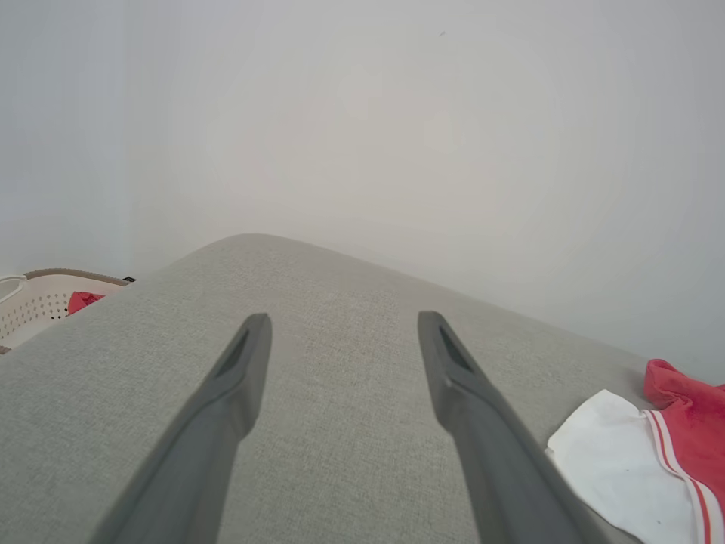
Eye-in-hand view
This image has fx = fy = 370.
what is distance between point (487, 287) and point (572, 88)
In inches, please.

It's about 14.4 inches.

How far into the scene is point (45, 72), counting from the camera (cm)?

I'd estimate 56.0 centimeters.

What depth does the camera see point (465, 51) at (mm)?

568 millimeters, roughly.

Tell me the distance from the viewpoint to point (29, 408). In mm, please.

The camera is 240 millimeters from point (29, 408).

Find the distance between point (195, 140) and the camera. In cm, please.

Roughly 72.7 centimeters.

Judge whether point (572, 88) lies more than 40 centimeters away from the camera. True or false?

true

